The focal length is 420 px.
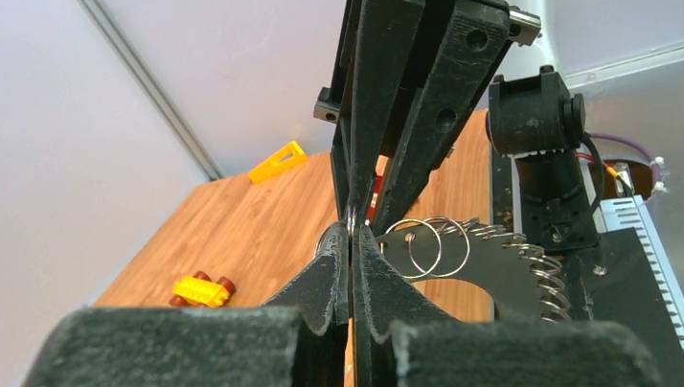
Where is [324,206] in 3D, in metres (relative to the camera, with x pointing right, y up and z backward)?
(-0.028, -0.021, -0.680)

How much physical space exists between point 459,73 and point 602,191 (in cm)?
36.6

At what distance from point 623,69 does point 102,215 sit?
94.8 cm

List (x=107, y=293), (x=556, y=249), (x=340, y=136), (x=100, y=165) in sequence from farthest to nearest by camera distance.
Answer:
(x=100, y=165) > (x=107, y=293) > (x=556, y=249) > (x=340, y=136)

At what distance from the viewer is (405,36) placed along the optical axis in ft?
0.500

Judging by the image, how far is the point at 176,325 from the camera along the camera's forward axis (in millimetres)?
34

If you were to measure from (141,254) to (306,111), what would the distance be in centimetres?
44.1

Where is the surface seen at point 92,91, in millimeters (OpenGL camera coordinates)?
(-499, 204, -834)

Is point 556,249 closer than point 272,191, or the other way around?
point 556,249

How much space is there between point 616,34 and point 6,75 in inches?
39.36

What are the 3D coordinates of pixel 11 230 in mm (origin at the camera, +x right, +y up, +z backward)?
(-532, -59, -681)

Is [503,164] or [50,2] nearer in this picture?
[503,164]

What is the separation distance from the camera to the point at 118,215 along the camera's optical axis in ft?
2.757

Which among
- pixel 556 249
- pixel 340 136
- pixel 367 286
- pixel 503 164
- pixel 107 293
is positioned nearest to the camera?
pixel 367 286

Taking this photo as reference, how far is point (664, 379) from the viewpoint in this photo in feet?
0.931

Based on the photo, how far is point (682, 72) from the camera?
0.547 meters

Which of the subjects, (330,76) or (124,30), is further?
(124,30)

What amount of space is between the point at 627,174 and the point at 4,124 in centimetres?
92.1

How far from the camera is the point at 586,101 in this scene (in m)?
0.592

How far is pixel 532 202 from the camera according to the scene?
1.511 feet

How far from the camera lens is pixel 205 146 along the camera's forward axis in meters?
1.022

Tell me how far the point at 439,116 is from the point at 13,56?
2.779 feet

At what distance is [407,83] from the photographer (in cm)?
16.4
